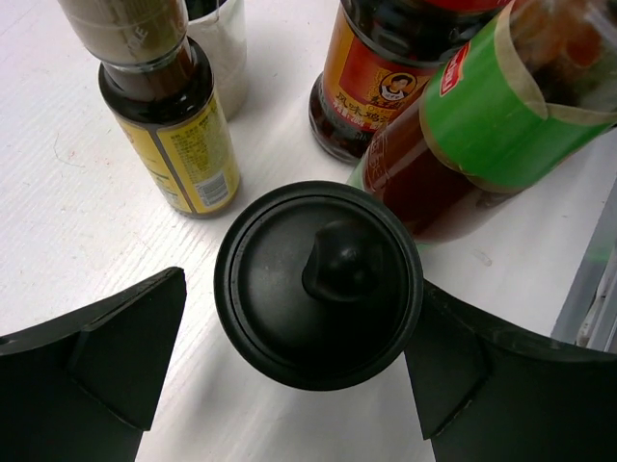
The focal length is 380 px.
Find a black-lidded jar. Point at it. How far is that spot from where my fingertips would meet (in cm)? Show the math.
Where the fingertips would meet: pixel (287, 277), depth ≈ 14.9 cm
Black-lidded jar: pixel (318, 284), depth ≈ 8.9 cm
Forward = object depth - fingertip depth = 8.9 - 14.9 = -6.0 cm
Right of the fingertips ≈ 0.9 cm
Down from the fingertips ≈ -0.5 cm
Total distance = sqrt(forward^2 + right^2 + down^2) = sqrt((-6.0)^2 + 0.9^2 + (-0.5)^2) = 6.1 cm
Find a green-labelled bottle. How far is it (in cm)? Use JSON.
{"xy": [482, 125], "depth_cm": 8.6}
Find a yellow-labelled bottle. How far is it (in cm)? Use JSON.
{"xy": [169, 115], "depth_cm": 12.1}
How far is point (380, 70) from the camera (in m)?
0.153
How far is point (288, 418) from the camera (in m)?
0.199
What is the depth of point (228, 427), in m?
0.195
